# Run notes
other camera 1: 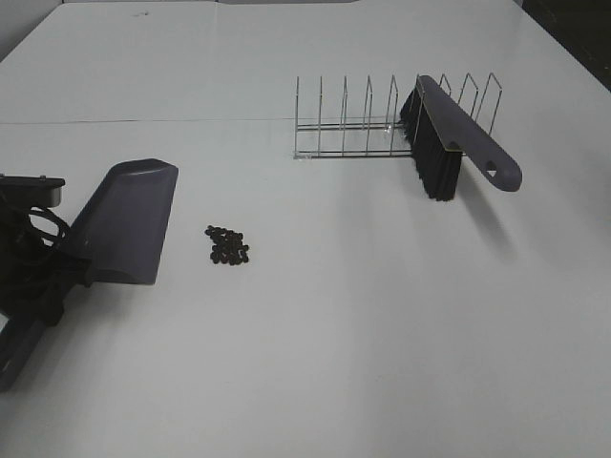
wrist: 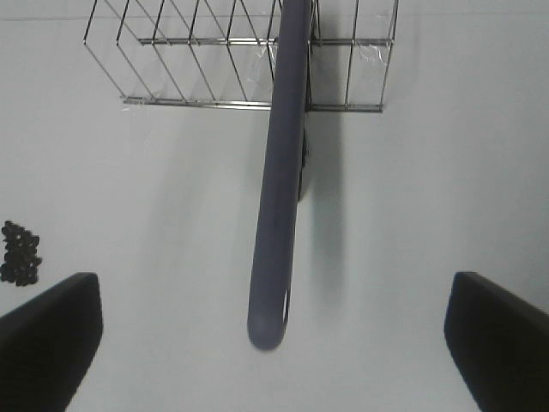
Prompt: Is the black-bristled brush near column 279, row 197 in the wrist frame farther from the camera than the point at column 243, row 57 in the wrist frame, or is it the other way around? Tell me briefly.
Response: Farther: the point at column 243, row 57 in the wrist frame

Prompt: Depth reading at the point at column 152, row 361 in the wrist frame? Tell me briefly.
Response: That's 16.3 in.

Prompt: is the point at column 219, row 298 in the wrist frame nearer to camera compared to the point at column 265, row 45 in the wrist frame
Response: yes

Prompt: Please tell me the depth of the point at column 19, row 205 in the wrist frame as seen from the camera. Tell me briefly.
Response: Roughly 18.6 in.

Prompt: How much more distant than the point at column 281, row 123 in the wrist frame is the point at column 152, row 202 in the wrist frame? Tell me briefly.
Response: Looks like 5.8 in.

